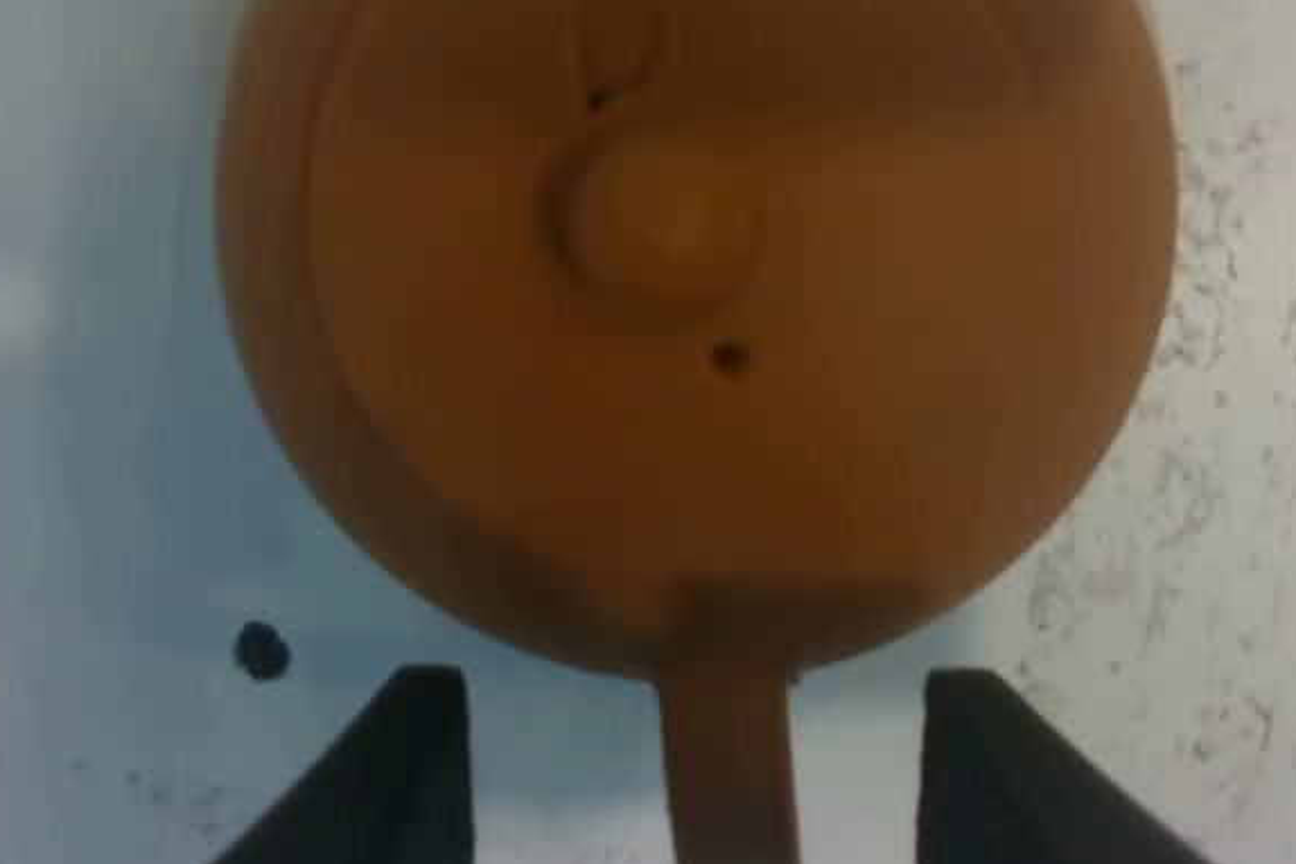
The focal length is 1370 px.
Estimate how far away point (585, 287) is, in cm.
10.6
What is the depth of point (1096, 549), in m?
0.176
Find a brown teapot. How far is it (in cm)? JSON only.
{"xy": [694, 237], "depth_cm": 10.1}
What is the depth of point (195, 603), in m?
0.183
